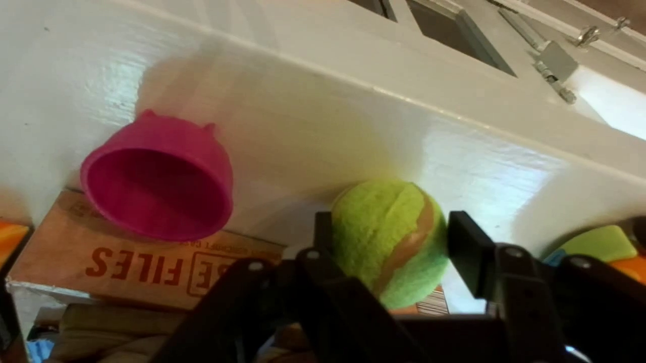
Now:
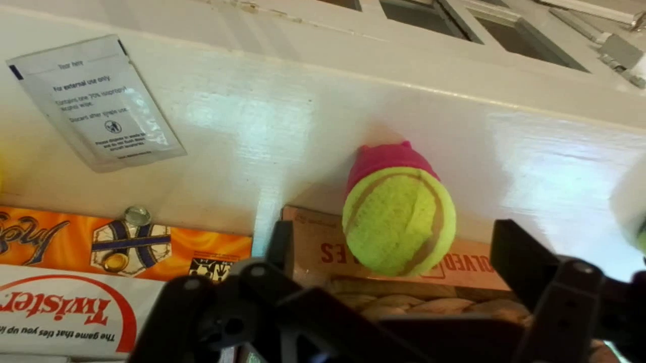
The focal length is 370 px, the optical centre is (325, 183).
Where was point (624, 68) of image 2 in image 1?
[555, 79]
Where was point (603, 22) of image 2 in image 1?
[551, 32]
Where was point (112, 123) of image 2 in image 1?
out of view
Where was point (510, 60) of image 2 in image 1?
[422, 44]
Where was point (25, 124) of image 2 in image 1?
out of view
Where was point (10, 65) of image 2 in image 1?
out of view
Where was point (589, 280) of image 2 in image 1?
on the gripper
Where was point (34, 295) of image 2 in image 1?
out of view
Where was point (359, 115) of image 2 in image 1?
[134, 64]
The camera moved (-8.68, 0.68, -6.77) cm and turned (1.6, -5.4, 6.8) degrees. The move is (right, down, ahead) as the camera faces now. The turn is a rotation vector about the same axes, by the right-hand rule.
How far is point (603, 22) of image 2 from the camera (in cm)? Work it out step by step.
In image 1: (551, 32)
Lens distortion: small
With the camera's turn undone = (551, 32) rotated by (-1.6, 5.4, -6.8) degrees = (578, 6)
Shift in x = 578 - 603 = -25 px
Pixels from centre = 578 - 325 = 253 px
Depth = (focal length · move right - pixels from centre · move ahead) / shift = (370 · (-8.68) - 253 · (-6.77)) / (-25) = (-3211.6 - (-1712.81)) / (-25) = -1498.79 / (-25) = 60.0 cm
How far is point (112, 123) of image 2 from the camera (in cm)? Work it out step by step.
In image 1: out of view, so can't triangulate
Estimated depth ≈ 21.6 cm
